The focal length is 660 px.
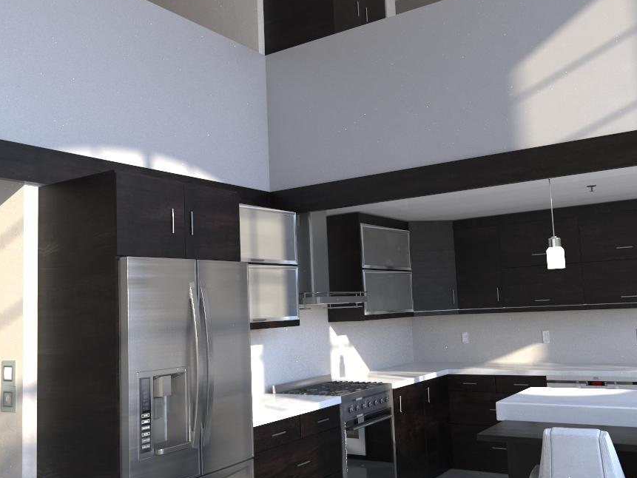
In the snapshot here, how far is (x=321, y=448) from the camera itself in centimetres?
423

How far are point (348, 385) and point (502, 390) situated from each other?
153cm

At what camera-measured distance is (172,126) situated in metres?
4.32

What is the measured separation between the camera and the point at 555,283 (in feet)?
18.9

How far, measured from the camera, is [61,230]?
3.37 m

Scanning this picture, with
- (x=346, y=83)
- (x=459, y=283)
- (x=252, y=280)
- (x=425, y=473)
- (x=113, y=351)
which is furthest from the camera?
(x=459, y=283)

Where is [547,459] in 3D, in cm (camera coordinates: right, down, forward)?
(96, 92, 271)

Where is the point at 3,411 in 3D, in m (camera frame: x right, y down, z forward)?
(-1.60, 0.88, 3.40)

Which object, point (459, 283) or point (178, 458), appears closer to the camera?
point (178, 458)

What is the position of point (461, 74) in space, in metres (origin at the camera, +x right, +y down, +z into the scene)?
(0.93, -1.07, 4.25)

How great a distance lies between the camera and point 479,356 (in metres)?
6.45

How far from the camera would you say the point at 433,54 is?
4.36 metres

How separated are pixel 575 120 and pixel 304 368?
9.17 ft

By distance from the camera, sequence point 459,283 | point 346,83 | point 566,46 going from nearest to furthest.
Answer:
point 566,46 → point 346,83 → point 459,283

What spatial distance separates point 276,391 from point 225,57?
8.09 ft

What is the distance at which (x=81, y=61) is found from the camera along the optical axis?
12.4ft

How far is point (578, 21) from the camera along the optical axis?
3836 mm

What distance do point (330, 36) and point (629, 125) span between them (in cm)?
224

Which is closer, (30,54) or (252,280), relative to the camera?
(30,54)

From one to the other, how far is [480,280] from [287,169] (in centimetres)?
229

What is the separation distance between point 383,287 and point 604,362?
2.10m

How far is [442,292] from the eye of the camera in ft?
20.5

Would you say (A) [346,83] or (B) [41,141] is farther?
(A) [346,83]
